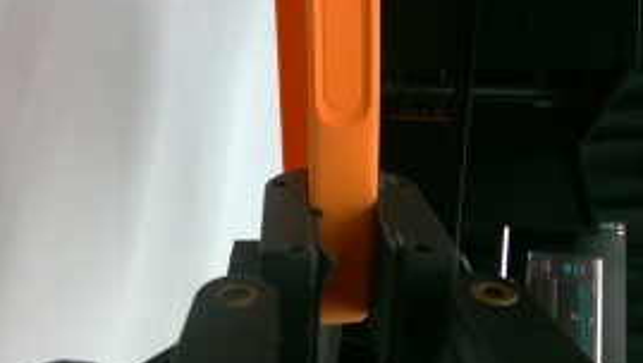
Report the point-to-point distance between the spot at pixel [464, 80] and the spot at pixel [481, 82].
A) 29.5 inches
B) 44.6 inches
A
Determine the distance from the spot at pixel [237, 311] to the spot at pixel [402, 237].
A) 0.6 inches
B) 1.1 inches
B
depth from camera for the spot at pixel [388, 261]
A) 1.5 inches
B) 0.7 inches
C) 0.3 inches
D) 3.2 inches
D
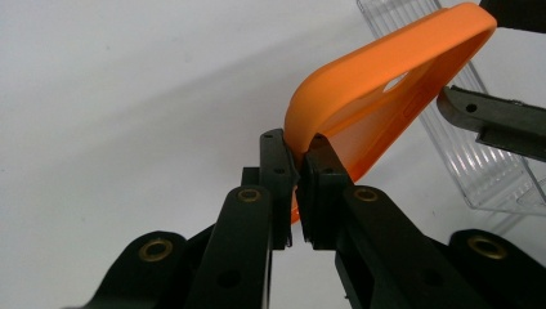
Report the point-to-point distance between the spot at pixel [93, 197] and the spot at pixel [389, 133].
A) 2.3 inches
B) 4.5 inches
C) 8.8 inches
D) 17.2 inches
C
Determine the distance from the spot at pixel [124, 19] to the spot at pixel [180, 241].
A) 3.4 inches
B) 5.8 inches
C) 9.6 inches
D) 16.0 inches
C
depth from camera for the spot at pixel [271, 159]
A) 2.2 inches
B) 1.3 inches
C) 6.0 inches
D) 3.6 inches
D
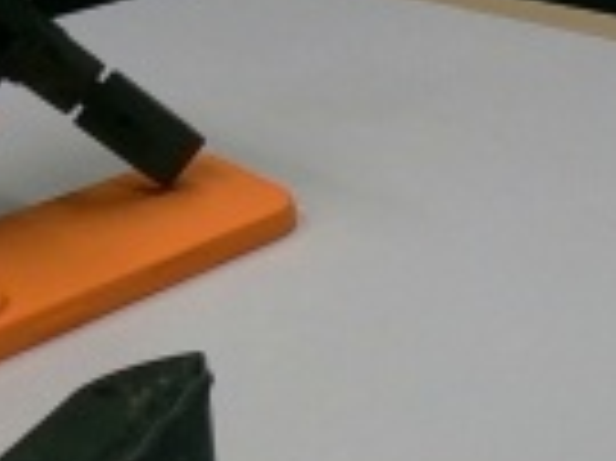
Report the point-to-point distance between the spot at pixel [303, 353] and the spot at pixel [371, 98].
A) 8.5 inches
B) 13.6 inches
A
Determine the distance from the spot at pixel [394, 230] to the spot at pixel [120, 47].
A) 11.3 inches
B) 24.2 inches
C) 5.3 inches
A
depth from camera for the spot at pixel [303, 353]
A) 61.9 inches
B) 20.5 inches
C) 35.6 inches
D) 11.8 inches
D
